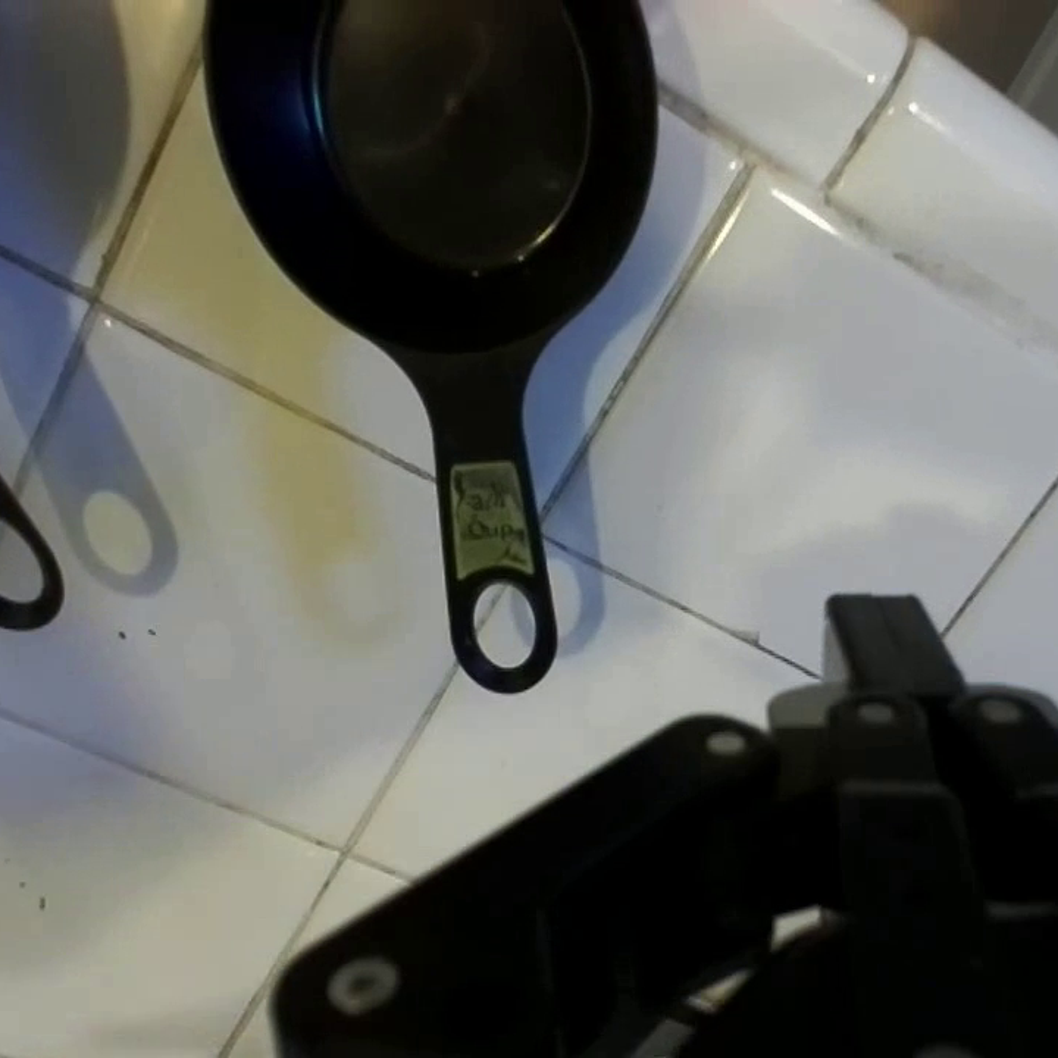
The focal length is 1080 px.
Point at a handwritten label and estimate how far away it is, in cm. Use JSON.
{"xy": [484, 482], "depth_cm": 22.5}
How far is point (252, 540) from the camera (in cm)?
26.6
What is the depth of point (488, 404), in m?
0.22
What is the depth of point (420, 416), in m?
0.26
